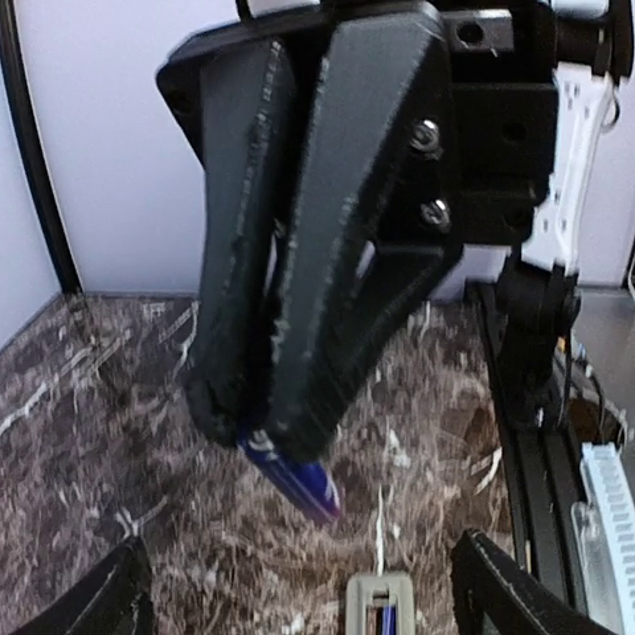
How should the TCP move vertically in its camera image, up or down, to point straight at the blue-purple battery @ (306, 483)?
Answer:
up
